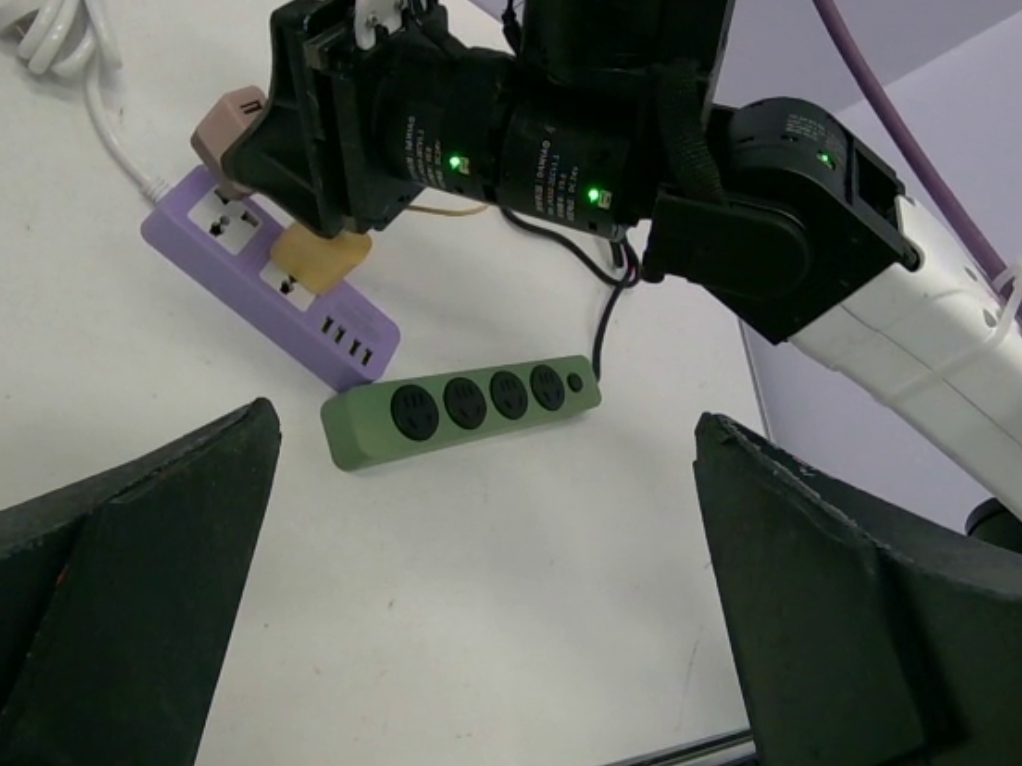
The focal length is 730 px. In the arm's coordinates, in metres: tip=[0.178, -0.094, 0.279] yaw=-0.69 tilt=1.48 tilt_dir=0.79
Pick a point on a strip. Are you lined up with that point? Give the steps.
Strip: pixel (267, 284)
Spot straight below the gripper: (58, 606)
Offset right in the picture ~ 0.043 m
Offset up in the picture ~ 0.180 m
Picture right, in the arm's axes = (cos(yaw), sin(yaw)) = (cos(-0.69), sin(-0.69)) = (0.771, -0.637)
Picture up, in the arm's axes = (-sin(yaw), cos(yaw)) = (0.637, 0.771)
Move = offset right * picture right + offset up * picture up = 0.043 * (0.771, -0.637) + 0.180 * (0.637, 0.771) = (0.148, 0.111) m
Target = tip + move = (0.178, -0.094) + (0.148, 0.111) = (0.326, 0.017) m
Distance to move = sqrt(0.148**2 + 0.111**2) = 0.185 m
Lined up (within 0.02 m)? 0.185 >= 0.02, so no
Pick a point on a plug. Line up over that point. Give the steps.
Plug: pixel (230, 124)
Spot straight below the gripper: (58, 606)
Offset right in the picture ~ -0.020 m (as if seen from straight overhead; perspective puts the point's pixel right of the landing spot)
Offset up in the picture ~ 0.208 m
Picture right, in the arm's axes = (cos(yaw), sin(yaw)) = (cos(-0.69), sin(-0.69)) = (0.771, -0.637)
Picture up, in the arm's axes = (-sin(yaw), cos(yaw)) = (0.637, 0.771)
Move = offset right * picture right + offset up * picture up = -0.020 * (0.771, -0.637) + 0.208 * (0.637, 0.771) = (0.117, 0.173) m
Target = tip + move = (0.178, -0.094) + (0.117, 0.173) = (0.295, 0.079) m
Distance to move = sqrt(0.117**2 + 0.173**2) = 0.209 m
Lined up already (within 0.02 m)? 0.209 >= 0.02, so no
